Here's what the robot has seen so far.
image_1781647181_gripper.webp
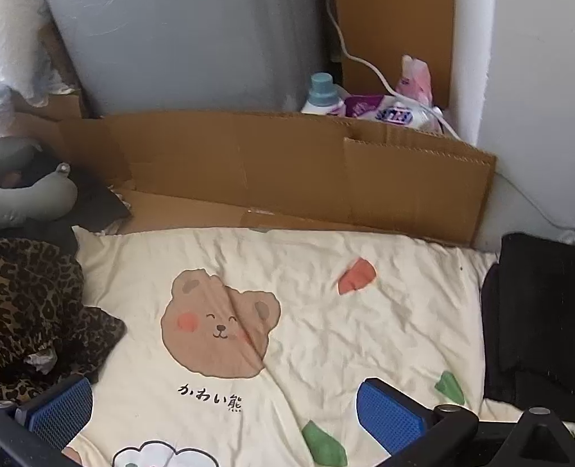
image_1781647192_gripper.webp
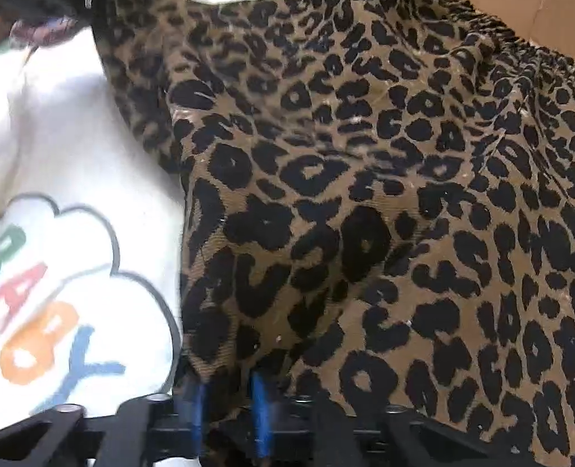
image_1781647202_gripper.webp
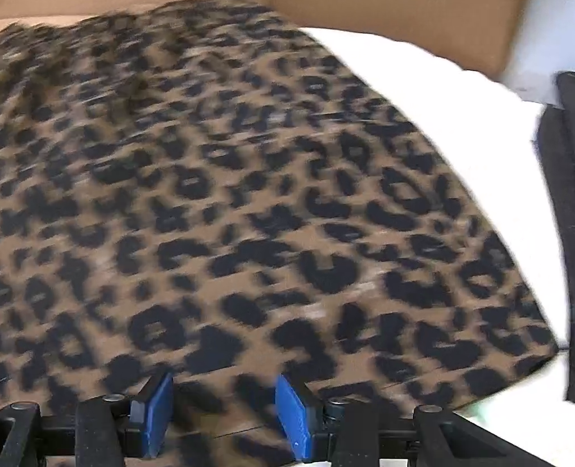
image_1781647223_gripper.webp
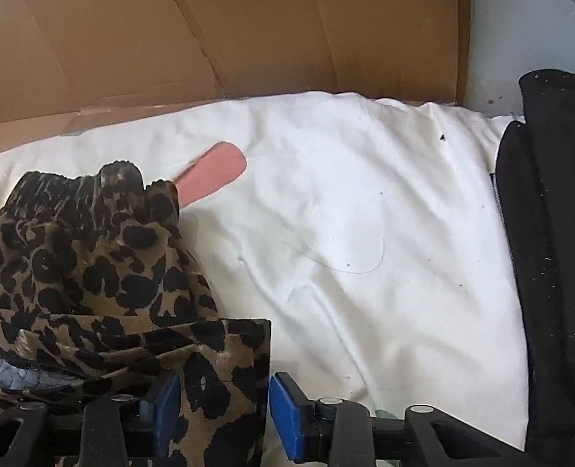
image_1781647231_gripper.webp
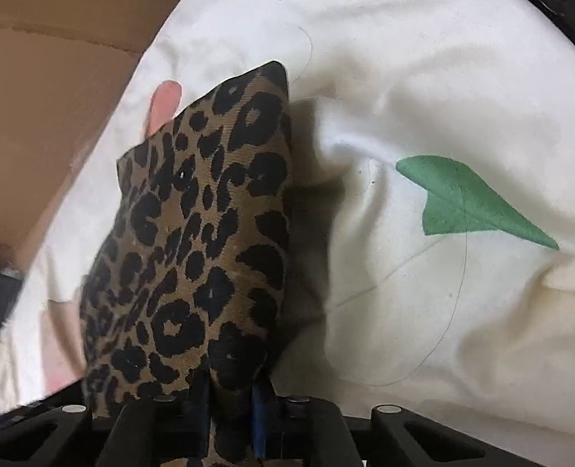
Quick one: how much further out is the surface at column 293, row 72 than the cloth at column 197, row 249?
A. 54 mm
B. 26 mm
A.

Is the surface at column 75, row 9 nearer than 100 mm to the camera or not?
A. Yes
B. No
B.

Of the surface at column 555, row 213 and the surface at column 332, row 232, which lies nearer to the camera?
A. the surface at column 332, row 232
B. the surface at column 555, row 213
B.

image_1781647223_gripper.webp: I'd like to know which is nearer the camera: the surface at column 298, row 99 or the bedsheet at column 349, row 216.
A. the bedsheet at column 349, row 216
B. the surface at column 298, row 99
A.

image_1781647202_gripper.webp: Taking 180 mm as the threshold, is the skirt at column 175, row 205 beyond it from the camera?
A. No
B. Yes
B.

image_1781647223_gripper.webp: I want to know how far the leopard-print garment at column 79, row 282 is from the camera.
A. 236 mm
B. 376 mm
A.

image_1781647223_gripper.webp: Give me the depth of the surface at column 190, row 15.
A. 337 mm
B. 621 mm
A.

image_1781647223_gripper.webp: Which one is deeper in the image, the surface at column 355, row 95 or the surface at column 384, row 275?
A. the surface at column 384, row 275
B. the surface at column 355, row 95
B.

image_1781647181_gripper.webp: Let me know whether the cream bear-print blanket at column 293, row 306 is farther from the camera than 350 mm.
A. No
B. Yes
B.

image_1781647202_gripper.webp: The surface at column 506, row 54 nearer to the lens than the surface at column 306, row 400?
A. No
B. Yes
A.

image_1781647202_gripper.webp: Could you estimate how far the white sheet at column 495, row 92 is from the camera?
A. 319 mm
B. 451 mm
A.

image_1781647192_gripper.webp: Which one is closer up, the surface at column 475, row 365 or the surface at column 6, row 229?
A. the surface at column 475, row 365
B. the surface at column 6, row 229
A.

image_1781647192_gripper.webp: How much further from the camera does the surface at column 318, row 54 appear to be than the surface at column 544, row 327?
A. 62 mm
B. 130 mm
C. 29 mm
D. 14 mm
B.

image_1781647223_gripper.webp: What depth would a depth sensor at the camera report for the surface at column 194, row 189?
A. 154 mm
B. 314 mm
B.

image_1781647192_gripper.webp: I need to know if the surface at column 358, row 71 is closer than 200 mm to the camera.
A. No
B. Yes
A.

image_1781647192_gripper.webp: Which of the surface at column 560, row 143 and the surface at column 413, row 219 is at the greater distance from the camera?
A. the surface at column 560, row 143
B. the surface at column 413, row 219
A.

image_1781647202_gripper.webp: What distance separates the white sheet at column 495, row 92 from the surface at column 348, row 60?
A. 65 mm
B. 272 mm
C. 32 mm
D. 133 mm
D.

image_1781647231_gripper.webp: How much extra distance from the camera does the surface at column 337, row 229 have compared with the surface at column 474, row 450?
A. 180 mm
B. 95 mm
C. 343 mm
B.

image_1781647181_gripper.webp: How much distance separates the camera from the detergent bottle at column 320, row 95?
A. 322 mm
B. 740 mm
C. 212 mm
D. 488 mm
B.

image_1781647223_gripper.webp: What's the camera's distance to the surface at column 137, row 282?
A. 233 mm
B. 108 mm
A.

